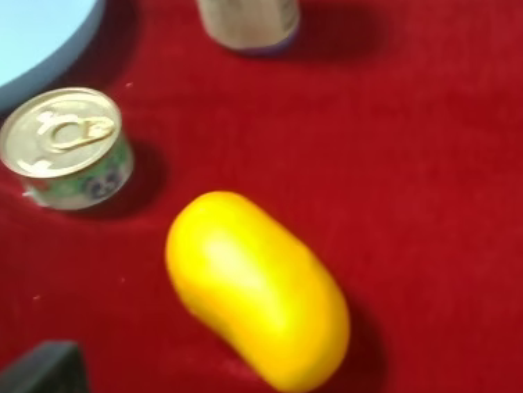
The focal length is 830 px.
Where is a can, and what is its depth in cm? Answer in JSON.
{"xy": [63, 145], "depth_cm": 46.5}
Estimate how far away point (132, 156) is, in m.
0.495
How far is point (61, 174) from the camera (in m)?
0.452
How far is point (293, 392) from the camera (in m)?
0.378
